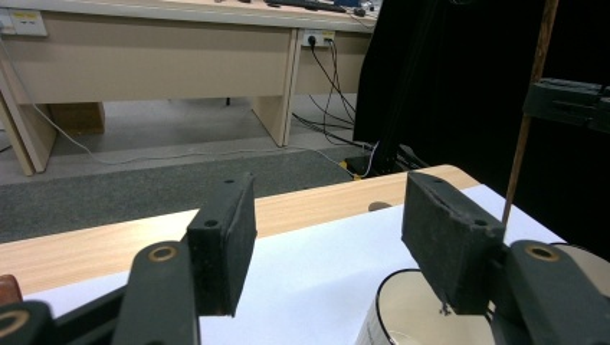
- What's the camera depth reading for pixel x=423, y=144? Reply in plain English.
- It's 5.2 feet away.
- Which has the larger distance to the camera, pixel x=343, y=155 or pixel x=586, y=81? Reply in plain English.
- That would be pixel x=343, y=155.
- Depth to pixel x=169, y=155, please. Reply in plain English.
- That's 5.5 feet.
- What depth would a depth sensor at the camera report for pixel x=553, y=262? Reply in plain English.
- Roughly 0.2 feet from the viewpoint.
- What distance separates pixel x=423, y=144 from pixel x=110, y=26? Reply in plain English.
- Looks like 4.8 feet.
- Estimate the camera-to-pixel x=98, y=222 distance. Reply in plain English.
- Roughly 4.0 feet from the viewpoint.
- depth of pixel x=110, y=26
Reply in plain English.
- Its depth is about 3.9 feet.
